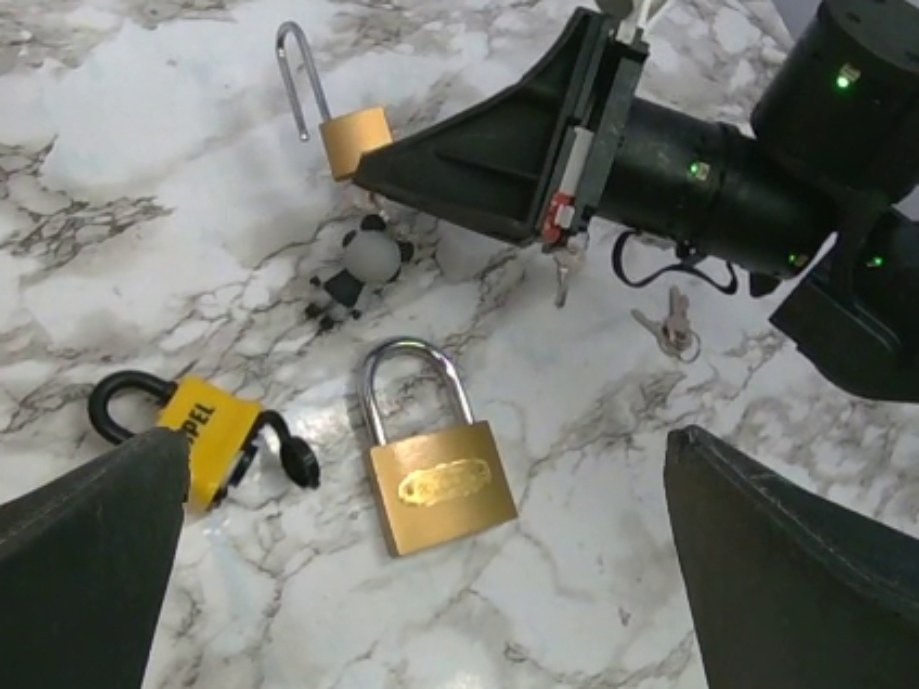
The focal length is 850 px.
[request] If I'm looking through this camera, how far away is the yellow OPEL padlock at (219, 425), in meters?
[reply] 0.341 m
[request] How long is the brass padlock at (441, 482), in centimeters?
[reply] 10.0 cm
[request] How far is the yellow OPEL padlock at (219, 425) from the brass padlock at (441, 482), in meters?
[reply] 0.107 m
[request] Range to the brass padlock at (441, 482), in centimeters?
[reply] 39.3 cm
